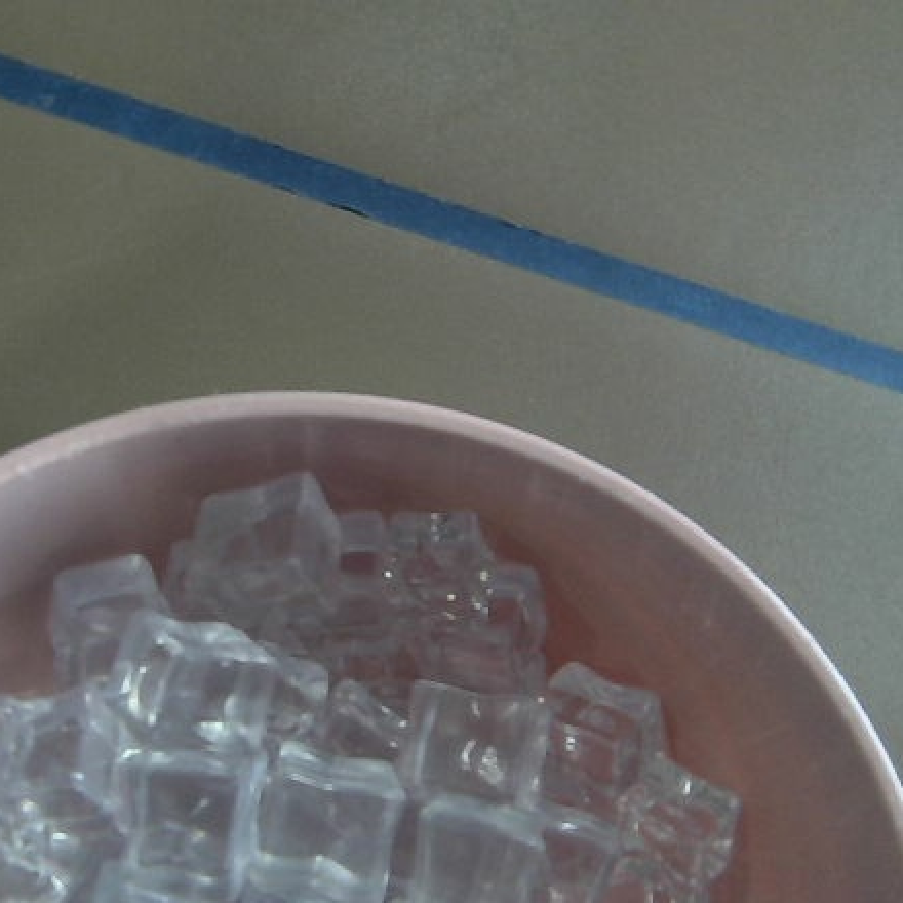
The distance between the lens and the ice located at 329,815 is 18 cm.
